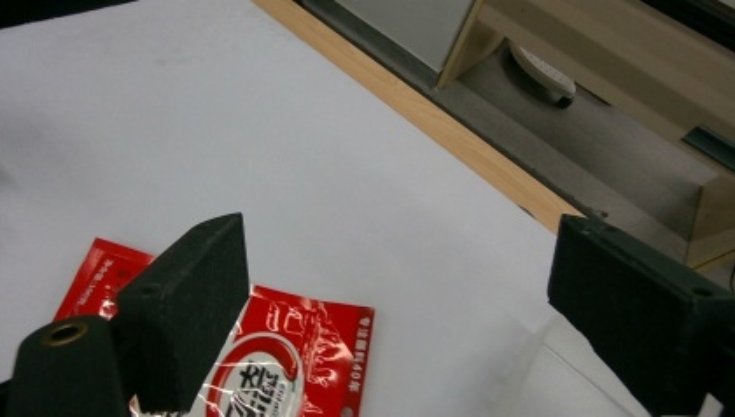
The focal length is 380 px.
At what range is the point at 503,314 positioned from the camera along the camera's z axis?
0.356 m

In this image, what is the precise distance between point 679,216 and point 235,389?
1.831m

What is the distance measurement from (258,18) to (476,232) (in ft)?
1.370

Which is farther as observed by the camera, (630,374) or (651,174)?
(651,174)

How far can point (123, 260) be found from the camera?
11.19 inches

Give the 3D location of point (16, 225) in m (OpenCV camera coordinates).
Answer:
(-0.274, 0.013, 0.293)

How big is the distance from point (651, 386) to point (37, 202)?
0.402m

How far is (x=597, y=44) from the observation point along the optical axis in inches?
46.58

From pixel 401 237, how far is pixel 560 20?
3.918 feet

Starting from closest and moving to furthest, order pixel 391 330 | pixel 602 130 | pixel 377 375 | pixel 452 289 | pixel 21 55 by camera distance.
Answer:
pixel 377 375 → pixel 391 330 → pixel 452 289 → pixel 21 55 → pixel 602 130

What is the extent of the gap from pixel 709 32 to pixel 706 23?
19 mm

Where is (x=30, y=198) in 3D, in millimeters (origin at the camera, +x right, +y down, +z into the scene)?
(-275, -8, 307)

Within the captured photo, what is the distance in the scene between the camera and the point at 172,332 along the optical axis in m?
0.063

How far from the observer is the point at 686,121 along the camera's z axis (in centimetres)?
114.7

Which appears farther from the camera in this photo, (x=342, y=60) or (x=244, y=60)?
(x=342, y=60)

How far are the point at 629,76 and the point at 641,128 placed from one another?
2.682 ft

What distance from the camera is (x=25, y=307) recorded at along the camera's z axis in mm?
262

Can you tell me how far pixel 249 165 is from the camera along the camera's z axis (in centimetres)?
38.1

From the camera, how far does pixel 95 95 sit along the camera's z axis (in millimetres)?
384

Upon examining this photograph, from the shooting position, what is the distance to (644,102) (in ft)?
3.899

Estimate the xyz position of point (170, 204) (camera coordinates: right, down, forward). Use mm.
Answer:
(-174, -4, 335)

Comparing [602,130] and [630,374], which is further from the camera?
[602,130]

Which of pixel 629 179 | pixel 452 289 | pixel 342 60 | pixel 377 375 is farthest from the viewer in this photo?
pixel 629 179
